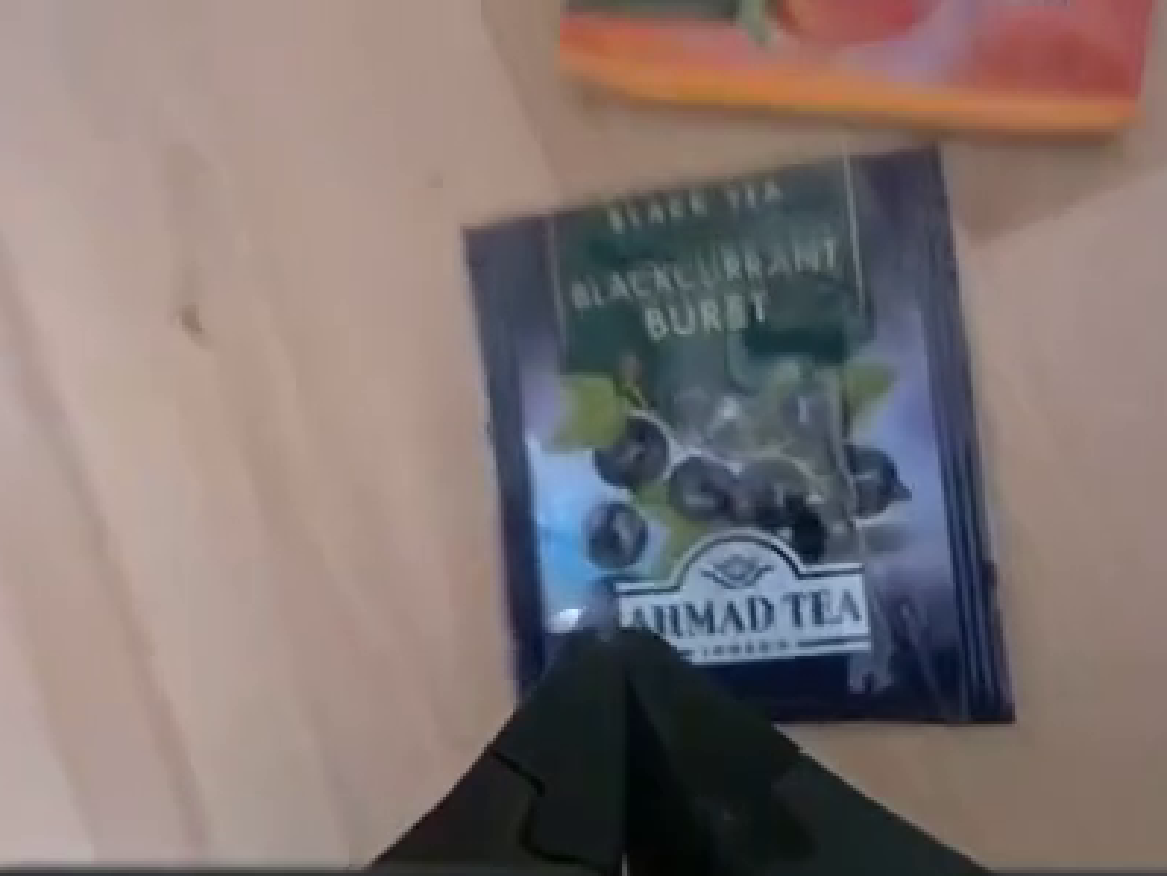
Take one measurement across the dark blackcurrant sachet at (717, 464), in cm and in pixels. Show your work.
True span ≈ 6.3 cm
Endpoints: (501, 491), (973, 433)
Span in the image = √((973 − 501)² + (491 − 433)²) = 476 px
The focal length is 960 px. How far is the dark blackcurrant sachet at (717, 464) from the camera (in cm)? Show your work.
Distance from the camera = focal length × true span / span in the image = 960 × 6.3 / 476 = 12.7 cm
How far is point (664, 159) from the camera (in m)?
0.134
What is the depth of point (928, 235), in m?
0.123
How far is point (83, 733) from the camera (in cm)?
16.2
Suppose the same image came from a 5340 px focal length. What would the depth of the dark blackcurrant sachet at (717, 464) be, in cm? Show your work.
Distance from the camera = focal length × true span / span in the image = 5340 × 6.3 / 476 = 70.7 cm
